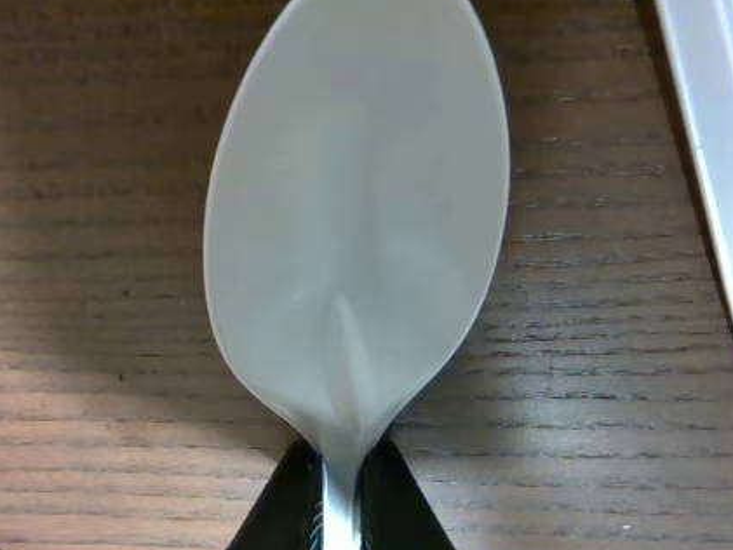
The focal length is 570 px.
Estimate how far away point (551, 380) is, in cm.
9.0
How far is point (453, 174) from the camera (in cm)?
7.6
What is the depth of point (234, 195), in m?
0.079
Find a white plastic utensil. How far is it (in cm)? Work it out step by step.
Pixel: (359, 192)
Opposite edges: (206, 230), (482, 294)
Apparent size = √((482 − 206)² + (294 − 230)²) = 283 px
Physical size ≈ 4.1 cm
Depth = focal length × physical size ÷ apparent size = 570 × 4.1 ÷ 283 = 8.3 cm
